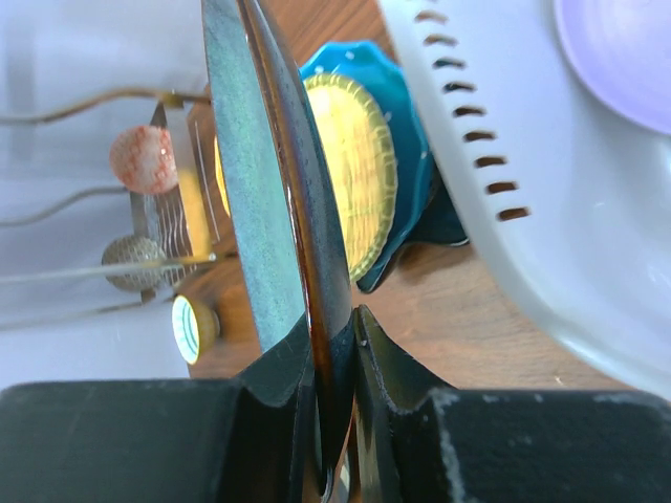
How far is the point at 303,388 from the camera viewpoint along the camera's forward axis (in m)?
0.075

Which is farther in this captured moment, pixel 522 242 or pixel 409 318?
pixel 409 318

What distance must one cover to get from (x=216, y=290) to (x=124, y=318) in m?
0.285

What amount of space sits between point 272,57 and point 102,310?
36.07 inches

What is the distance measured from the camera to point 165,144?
693 millimetres

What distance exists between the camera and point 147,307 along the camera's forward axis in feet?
2.989

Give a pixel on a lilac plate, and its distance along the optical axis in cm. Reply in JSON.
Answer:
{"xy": [624, 53], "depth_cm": 23.0}

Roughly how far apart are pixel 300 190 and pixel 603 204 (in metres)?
0.232

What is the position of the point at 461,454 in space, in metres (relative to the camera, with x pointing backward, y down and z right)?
(-0.030, 0.015, 0.009)

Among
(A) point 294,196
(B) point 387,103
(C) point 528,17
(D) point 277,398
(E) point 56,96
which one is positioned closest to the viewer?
(D) point 277,398

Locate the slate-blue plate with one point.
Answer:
(263, 189)

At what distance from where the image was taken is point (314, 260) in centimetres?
10.0

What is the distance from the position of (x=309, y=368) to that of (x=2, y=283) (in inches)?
19.86

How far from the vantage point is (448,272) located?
0.358 meters

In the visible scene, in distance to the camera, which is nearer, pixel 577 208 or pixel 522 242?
pixel 522 242

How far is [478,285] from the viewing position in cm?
33.7

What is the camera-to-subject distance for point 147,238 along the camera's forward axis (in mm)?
848

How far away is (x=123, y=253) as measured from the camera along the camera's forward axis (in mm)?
817

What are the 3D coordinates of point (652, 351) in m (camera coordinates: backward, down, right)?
(-0.135, 0.031, 0.102)
